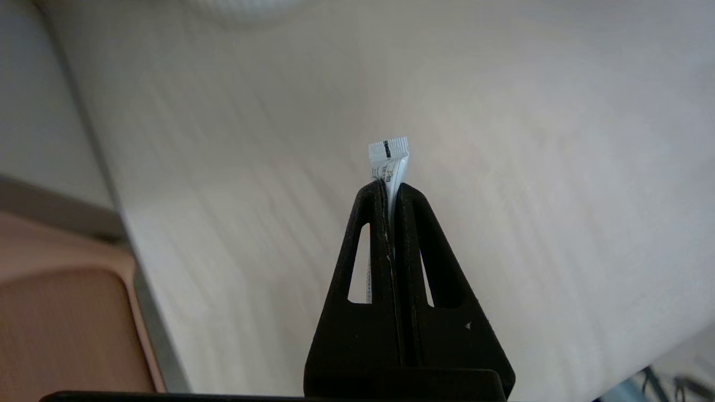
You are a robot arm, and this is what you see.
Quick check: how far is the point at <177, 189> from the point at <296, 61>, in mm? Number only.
98
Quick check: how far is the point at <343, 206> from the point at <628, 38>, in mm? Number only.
224
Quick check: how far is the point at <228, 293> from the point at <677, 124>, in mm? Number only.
291
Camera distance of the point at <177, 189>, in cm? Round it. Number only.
19
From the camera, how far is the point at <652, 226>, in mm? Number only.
214
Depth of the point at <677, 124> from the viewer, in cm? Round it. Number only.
23
